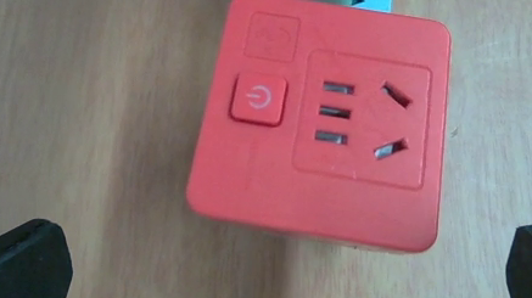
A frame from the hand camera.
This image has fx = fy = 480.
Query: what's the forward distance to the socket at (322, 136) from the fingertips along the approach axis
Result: roughly 2.7 cm
